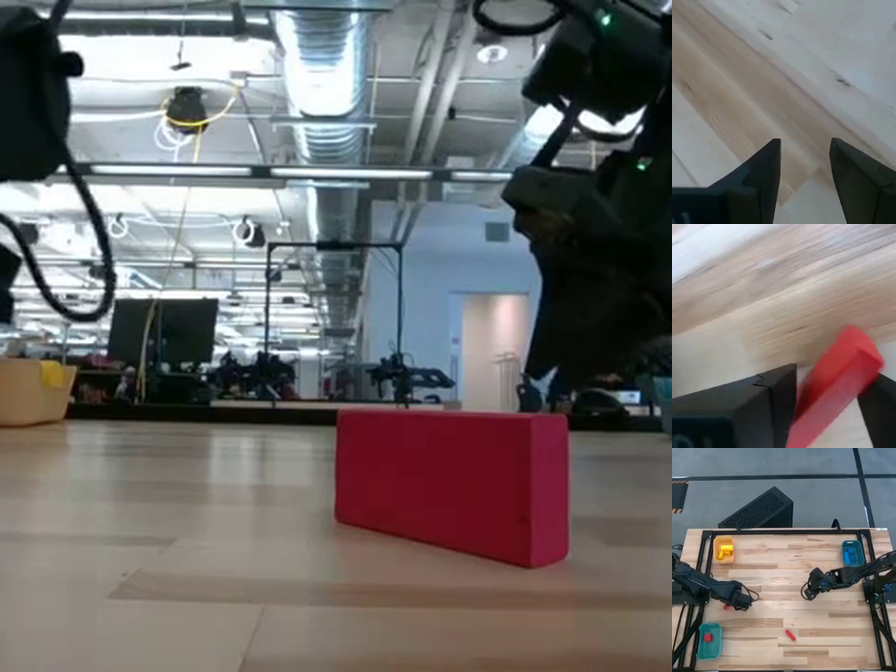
end effector tip to the red bar near (836, 380) distance: 2.9 centimeters
